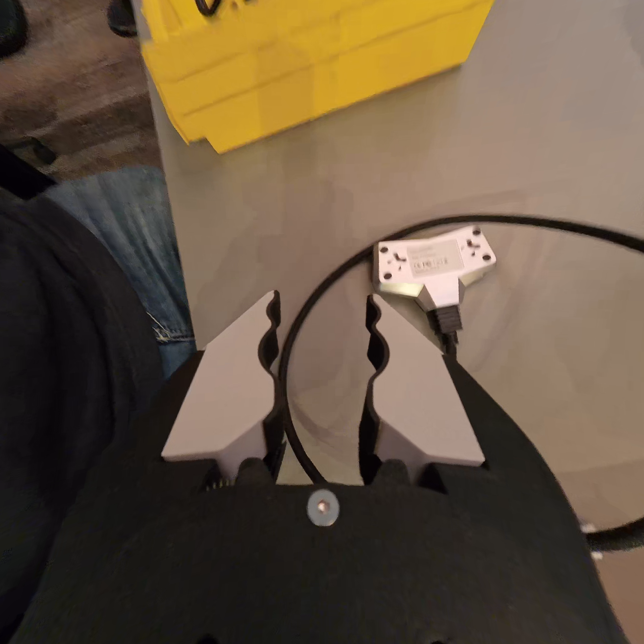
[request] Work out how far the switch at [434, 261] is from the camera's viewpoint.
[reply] 21.7 centimeters.
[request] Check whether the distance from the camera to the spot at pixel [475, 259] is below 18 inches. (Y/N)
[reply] Y.
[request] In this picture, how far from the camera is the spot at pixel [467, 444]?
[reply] 6.5 centimeters.
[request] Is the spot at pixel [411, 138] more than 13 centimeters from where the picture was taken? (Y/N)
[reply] Y.
